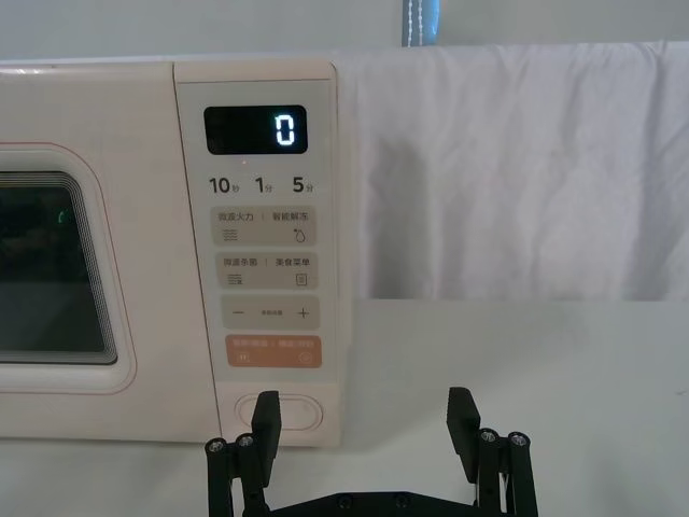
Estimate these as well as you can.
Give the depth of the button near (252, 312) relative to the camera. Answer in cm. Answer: 25.2 cm or so.
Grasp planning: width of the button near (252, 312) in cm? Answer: 2.1 cm wide.
